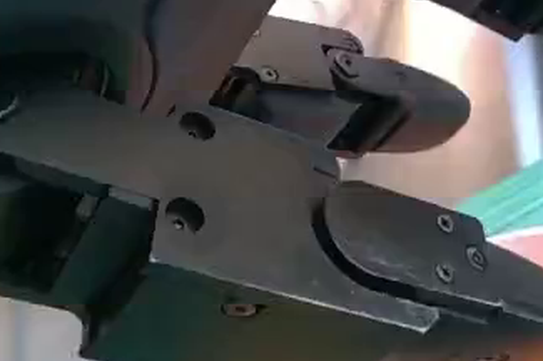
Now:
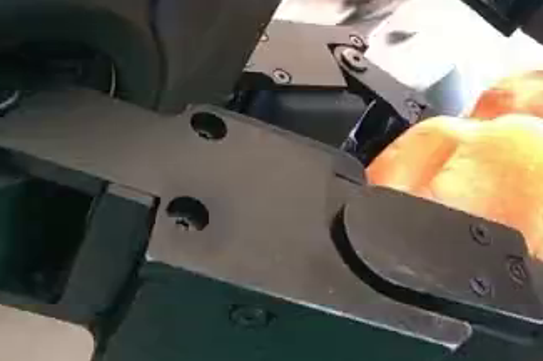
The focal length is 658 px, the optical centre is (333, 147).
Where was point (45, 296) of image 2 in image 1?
on the gripper
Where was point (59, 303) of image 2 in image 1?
on the gripper
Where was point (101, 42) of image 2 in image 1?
on the gripper
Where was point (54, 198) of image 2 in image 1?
on the gripper
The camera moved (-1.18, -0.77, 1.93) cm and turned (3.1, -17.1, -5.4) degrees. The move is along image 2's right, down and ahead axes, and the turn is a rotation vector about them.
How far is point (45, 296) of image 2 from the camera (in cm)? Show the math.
In image 1: it moves with the camera, so can't triangulate
Depth by eye ≈ 6.9 cm
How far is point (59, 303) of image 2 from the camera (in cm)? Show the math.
In image 1: it moves with the camera, so can't triangulate
Depth by eye ≈ 6.8 cm
